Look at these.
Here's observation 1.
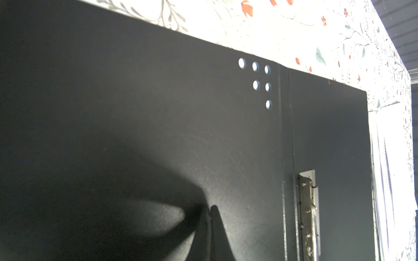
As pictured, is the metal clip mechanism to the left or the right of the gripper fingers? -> right
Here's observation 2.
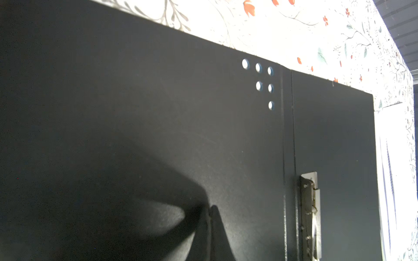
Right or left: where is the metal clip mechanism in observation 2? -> right
